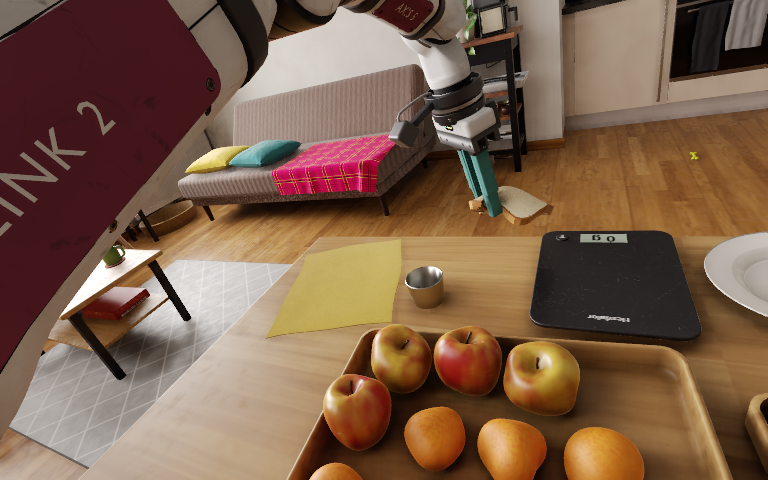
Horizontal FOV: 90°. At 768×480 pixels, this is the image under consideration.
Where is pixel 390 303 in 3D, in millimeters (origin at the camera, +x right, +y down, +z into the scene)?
(10, 97, 592)

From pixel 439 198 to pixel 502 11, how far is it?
1205 mm

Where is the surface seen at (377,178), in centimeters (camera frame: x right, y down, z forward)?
(-4.1, -38.9, 245.7)

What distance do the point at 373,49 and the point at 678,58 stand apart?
2.184 meters

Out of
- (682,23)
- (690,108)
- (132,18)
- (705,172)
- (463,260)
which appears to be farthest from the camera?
(690,108)

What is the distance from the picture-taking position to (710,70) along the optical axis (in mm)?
2642

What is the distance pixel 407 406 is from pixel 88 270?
37.9 cm

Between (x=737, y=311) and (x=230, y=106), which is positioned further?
(x=230, y=106)

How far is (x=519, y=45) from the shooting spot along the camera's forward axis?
266.4 cm

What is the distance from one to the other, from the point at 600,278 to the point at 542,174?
2333 millimetres

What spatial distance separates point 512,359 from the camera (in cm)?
37.6

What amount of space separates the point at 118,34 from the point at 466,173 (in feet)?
1.519

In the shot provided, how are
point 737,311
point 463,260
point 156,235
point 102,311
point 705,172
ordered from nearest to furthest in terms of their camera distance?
point 737,311, point 463,260, point 102,311, point 705,172, point 156,235

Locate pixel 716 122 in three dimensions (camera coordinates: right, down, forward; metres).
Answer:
(2.297, -0.812, 2.683)

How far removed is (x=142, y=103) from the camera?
0.107 meters

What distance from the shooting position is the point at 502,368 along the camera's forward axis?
43.4cm

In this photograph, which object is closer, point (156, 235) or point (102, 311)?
point (102, 311)

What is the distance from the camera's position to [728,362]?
0.383 meters

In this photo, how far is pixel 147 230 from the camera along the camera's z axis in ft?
11.145

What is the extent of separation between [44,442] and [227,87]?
214.1 cm

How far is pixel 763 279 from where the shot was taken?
454 millimetres

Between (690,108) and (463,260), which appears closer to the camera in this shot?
(463,260)

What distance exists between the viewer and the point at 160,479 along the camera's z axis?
42.5 centimetres
